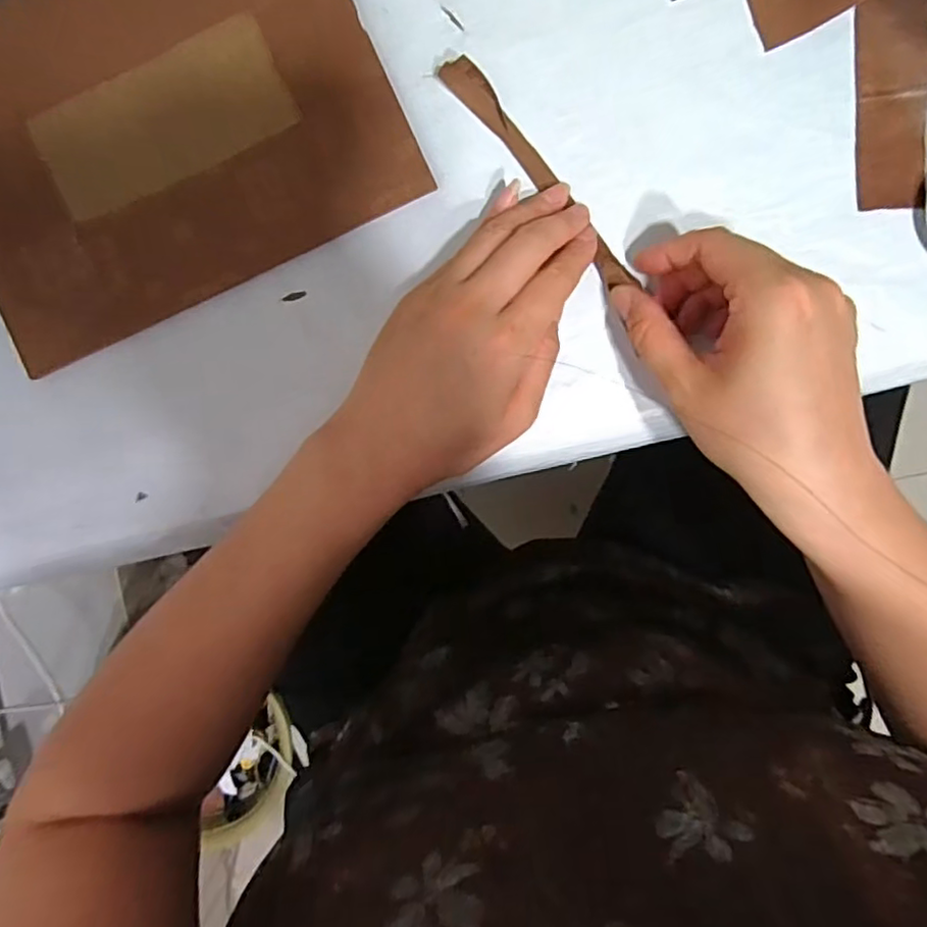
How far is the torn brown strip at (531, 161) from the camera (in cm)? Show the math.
Endpoints: (447, 59), (629, 284)
Real size ≈ 14.4 cm
Apparent size = √((629 − 447)² + (284 − 59)²) = 289 px
Focal length ≈ 650 px
Distance from the camera = focal length × real size ÷ apparent size = 650 × 14.4 ÷ 289 = 32.4 cm
